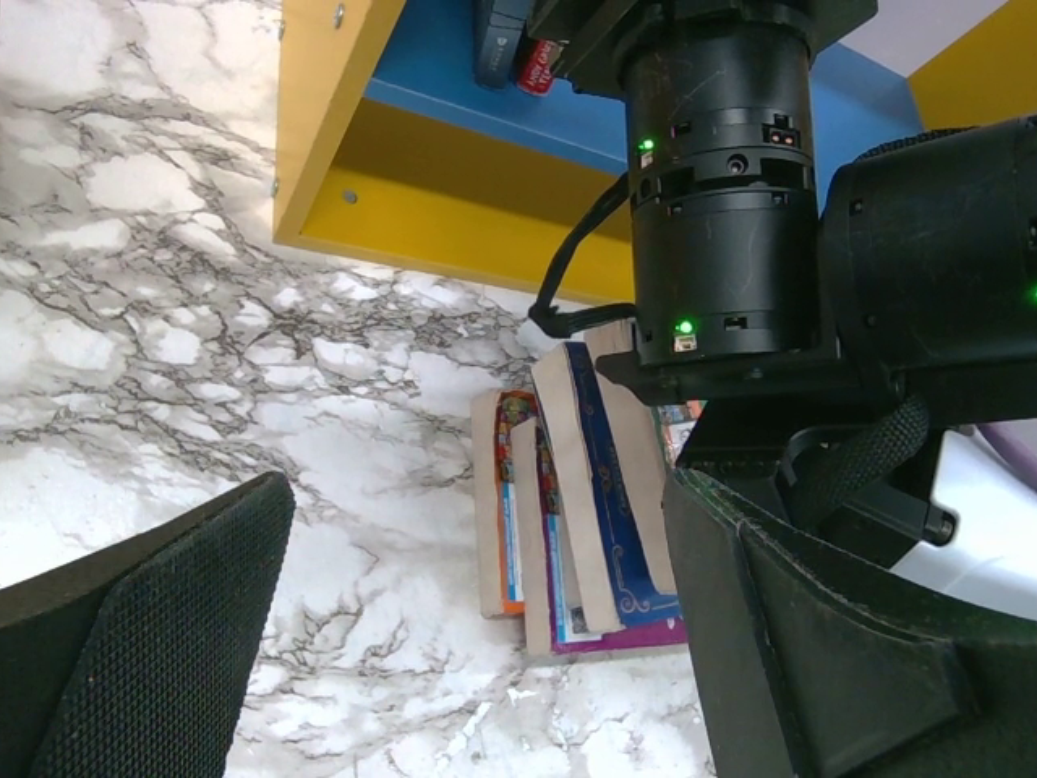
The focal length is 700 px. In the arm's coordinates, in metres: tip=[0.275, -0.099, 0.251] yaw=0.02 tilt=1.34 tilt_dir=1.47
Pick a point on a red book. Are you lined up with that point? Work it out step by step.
Red book: at (535, 76)
Going straight down, the gripper lands at: (257, 619)
Offset right in the picture ~ 0.068 m
Offset up in the picture ~ 0.242 m
Picture right, in the arm's axes = (cos(yaw), sin(yaw)) = (cos(0.02), sin(0.02)) = (1.000, 0.020)
Picture up, in the arm's axes = (-sin(yaw), cos(yaw)) = (-0.020, 1.000)
Move = offset right * picture right + offset up * picture up = 0.068 * (1.000, 0.020) + 0.242 * (-0.020, 1.000) = (0.063, 0.243) m
New position = tip + move = (0.275, -0.099) + (0.063, 0.243) = (0.338, 0.144) m
Length of the move = sqrt(0.063**2 + 0.243**2) = 0.251 m
Lined up (within 0.02 m)? 0.251 >= 0.02, so no
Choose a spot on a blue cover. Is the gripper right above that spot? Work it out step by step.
Blue cover: at (648, 607)
Going straight down, the gripper lands at: (257, 619)
Offset right in the picture ~ 0.165 m
Offset up in the picture ~ 0.005 m
Picture right, in the arm's axes = (cos(yaw), sin(yaw)) = (cos(0.02), sin(0.02)) = (1.000, 0.020)
Picture up, in the arm's axes = (-sin(yaw), cos(yaw)) = (-0.020, 1.000)
Move = offset right * picture right + offset up * picture up = 0.165 * (1.000, 0.020) + 0.005 * (-0.020, 1.000) = (0.165, 0.008) m
New position = tip + move = (0.275, -0.099) + (0.165, 0.008) = (0.440, -0.091) m
Length of the move = sqrt(0.165**2 + 0.008**2) = 0.165 m
Lined up (within 0.02 m)? 0.165 >= 0.02, so no
